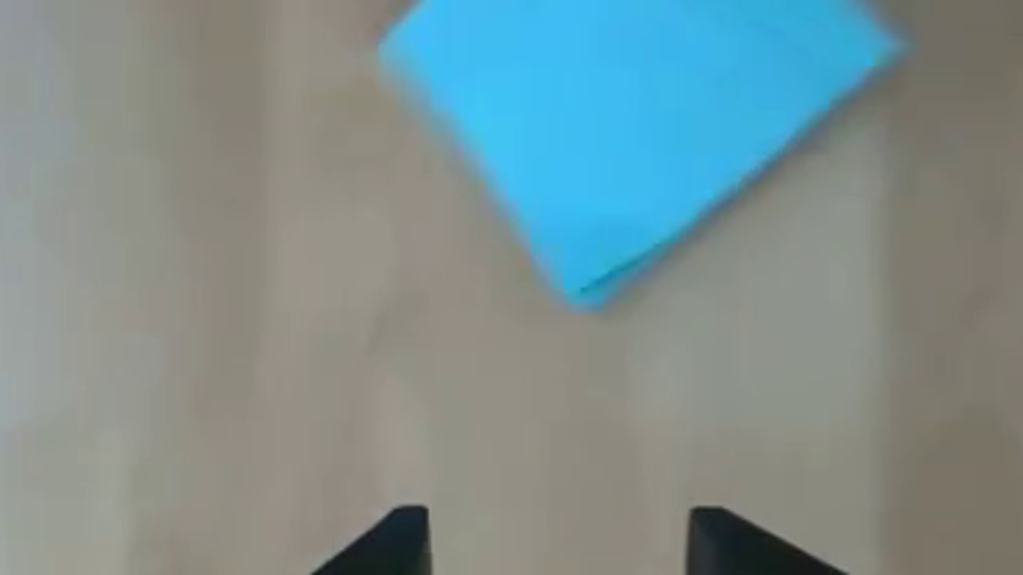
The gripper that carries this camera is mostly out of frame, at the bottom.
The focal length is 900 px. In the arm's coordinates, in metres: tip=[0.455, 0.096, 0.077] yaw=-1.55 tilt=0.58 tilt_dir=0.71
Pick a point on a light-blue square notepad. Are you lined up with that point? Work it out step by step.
Light-blue square notepad: pixel (645, 31)
Where the gripper would land: (680, 520)
Error right in the picture ≈ -0.002 m
Error up in the picture ≈ 0.097 m
Picture right, in the arm's axes = (cos(yaw), sin(yaw)) = (cos(-1.55), sin(-1.55)) = (0.021, -1.000)
Picture up, in the arm's axes = (-sin(yaw), cos(yaw)) = (1.000, 0.021)
Move = error right × picture right + error up × picture up = -0.002 × (0.021, -1.000) + 0.097 × (1.000, 0.021) = (0.097, 0.004) m
Goal = tip + move = (0.455, 0.096) + (0.097, 0.004) = (0.552, 0.100) m
Length of the move = √(0.097² + 0.004²) = 0.097 m
Lined up (within 0.02 m)? 0.097 ≥ 0.02, so no
